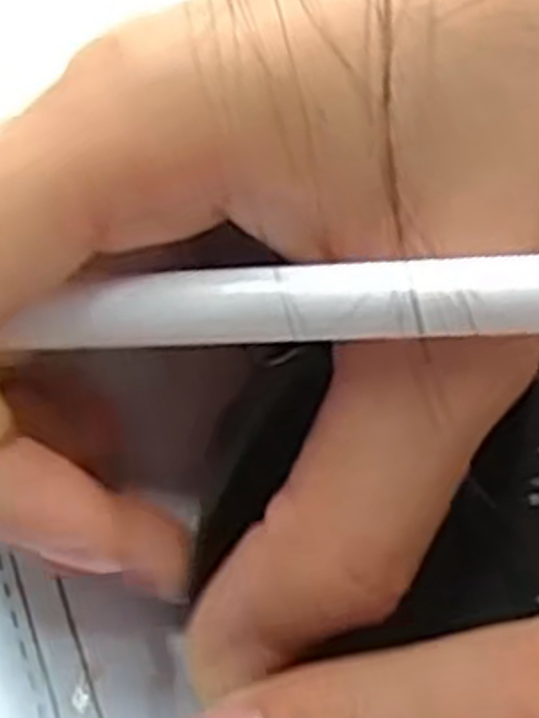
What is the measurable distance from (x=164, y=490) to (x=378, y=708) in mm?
50

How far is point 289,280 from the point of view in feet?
0.446

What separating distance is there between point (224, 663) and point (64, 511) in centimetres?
3.1

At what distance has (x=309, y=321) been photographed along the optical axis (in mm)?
137

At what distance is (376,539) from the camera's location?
14.3 centimetres

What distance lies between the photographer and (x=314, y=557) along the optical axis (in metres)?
0.143

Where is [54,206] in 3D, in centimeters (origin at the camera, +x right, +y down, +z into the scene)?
(-2.4, -1.7, 12.8)

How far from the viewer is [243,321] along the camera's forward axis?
13.8cm

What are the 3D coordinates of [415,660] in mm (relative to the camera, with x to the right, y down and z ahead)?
(18, 37, 145)

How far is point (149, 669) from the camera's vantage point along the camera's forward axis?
0.161 m

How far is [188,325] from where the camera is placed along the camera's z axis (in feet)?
0.456

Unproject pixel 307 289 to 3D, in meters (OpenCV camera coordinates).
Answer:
(0.004, -0.008, 0.136)

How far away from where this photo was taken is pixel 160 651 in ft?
0.532

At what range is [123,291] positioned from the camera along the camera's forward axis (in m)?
0.138
